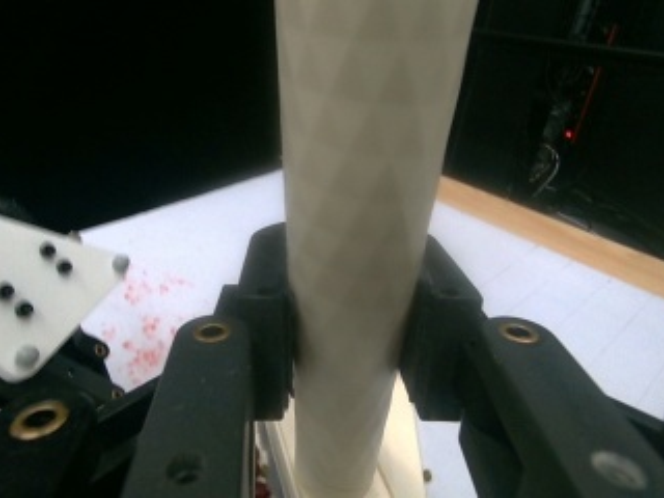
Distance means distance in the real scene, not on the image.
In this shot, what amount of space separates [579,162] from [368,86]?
6.459 feet

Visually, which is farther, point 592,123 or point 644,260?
point 592,123

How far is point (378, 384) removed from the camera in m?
0.090

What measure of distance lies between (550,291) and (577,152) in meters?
1.639

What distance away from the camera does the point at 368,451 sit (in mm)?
103

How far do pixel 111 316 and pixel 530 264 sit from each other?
332 mm

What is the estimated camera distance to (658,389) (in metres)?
0.282

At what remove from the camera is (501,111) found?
4.383 ft

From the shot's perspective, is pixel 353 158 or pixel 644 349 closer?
pixel 353 158

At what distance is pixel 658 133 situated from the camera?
4.878ft

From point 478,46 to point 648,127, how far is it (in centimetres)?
72.0

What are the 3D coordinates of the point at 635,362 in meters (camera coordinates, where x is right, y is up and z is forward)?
(0.193, -0.072, 0.299)

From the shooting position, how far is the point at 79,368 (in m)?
0.186

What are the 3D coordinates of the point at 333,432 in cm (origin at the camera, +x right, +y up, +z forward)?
(0.0, -3.9, 9.5)

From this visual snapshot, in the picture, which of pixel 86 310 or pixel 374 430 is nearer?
pixel 374 430

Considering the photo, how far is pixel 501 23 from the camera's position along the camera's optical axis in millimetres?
1215

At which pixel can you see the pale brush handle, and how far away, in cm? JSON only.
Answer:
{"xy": [362, 208], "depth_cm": 6.6}

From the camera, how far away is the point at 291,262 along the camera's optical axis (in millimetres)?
79
